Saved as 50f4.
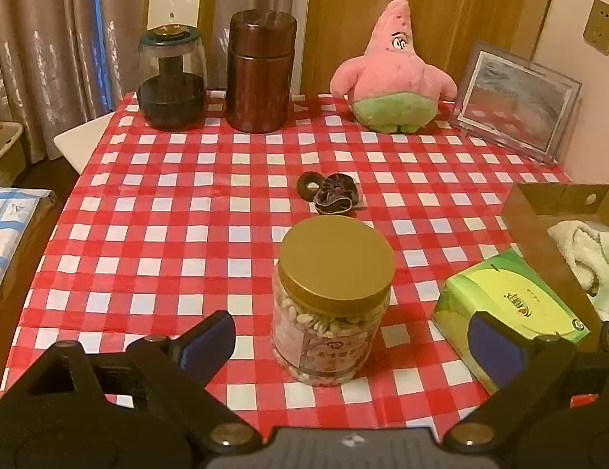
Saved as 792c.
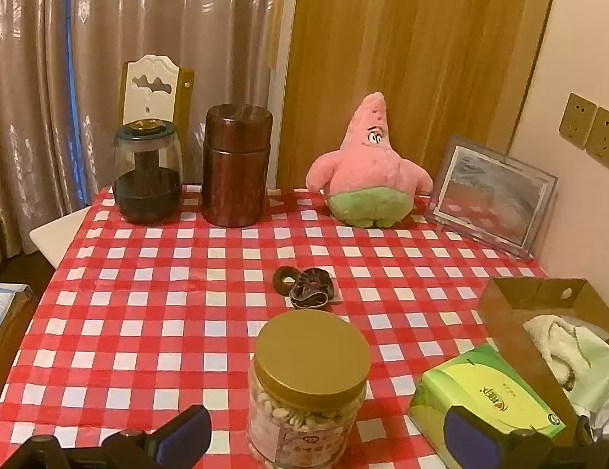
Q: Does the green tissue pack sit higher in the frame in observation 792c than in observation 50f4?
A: no
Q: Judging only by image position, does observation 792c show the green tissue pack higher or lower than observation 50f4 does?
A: lower
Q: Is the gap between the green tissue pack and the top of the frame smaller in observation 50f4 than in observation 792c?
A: yes
